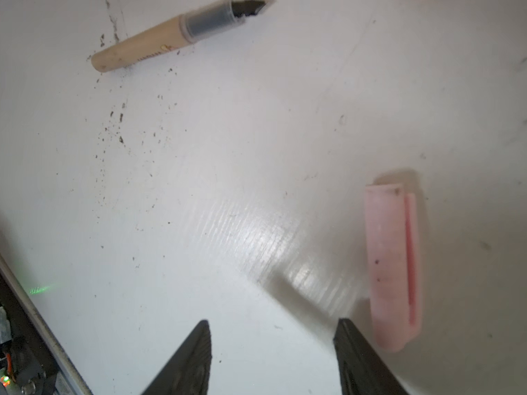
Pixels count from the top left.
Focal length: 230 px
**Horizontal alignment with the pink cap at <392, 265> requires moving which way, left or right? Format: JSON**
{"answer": "right"}

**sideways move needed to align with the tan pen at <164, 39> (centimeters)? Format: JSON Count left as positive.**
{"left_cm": 5.5}

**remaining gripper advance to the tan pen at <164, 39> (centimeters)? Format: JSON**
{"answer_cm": 8.0}

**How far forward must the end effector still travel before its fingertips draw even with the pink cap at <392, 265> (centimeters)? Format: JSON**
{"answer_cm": 0.8}

